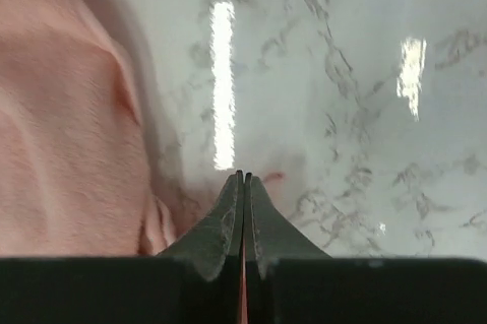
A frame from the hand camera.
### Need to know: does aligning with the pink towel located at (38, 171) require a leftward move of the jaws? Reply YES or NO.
YES

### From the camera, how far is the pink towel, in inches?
7.2

